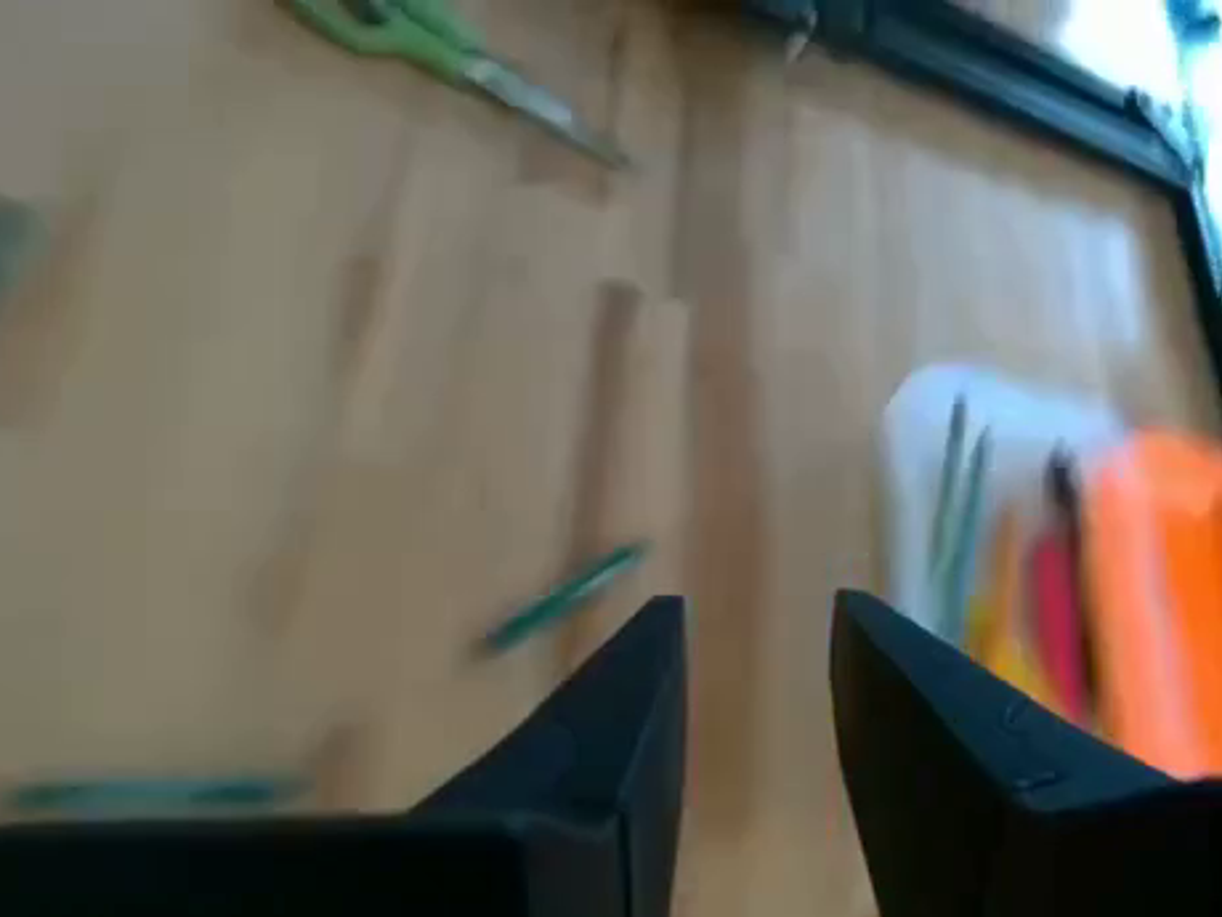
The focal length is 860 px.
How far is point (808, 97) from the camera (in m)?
0.49
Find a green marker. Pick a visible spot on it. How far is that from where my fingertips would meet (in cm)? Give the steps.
Where the fingertips would meet: at (757, 633), depth ≈ 10.9 cm
Green marker: at (617, 562), depth ≈ 33.3 cm
Ahead = object depth - fingertip depth = 33.3 - 10.9 = 22.4 cm
Right of the fingertips ≈ -3.2 cm
Down from the fingertips ≈ 1.1 cm
Distance = √(ahead² + right² + down²) = √(22.4² + (-3.2)² + 1.1²) = 22.7 cm
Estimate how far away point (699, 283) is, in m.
0.40
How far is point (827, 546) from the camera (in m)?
0.37
